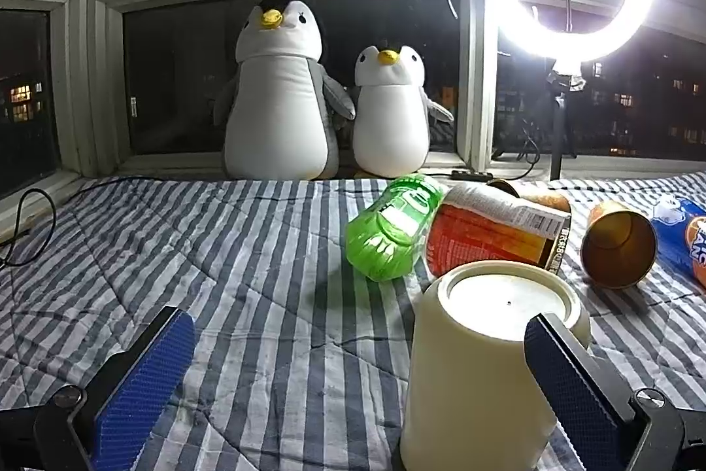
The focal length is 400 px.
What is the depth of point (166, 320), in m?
0.097
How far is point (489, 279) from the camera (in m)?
0.157
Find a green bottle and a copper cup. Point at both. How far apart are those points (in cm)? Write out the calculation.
Green bottle: pixel (385, 235), depth ≈ 31.4 cm
Copper cup: pixel (618, 252), depth ≈ 32.3 cm
Difference in the image plane ≈ 22.6 cm
Depth difference = 32.3 − 31.4 = 0.9 cm
Straight-line distance = √(difference in the image plane² + depth difference²) = √(22.6² + 0.9²) = 22.6 cm
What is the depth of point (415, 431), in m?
0.148
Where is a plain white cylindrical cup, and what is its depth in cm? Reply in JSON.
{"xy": [480, 420], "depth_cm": 12.5}
